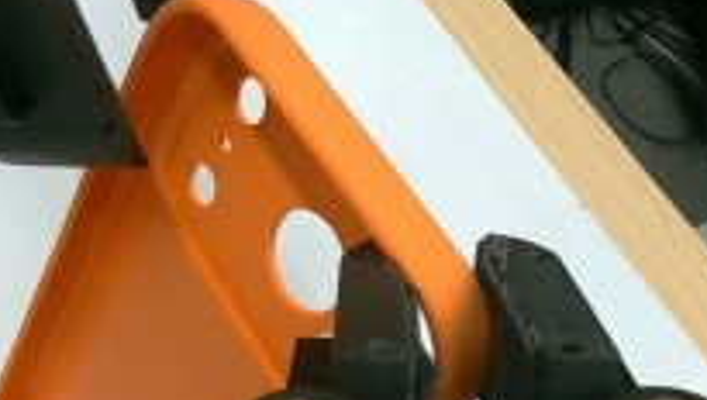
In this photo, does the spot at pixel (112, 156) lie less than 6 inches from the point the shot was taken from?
Yes.
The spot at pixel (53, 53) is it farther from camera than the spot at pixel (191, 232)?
No.
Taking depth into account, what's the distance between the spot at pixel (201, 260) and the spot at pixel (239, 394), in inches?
Approximately 0.9 inches.
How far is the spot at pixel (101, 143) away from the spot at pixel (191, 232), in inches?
Approximately 0.8 inches.
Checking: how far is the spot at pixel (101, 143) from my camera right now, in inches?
Approximately 4.3 inches.
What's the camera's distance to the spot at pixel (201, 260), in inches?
Approximately 4.8 inches.
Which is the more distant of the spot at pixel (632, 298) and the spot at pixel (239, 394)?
The spot at pixel (632, 298).
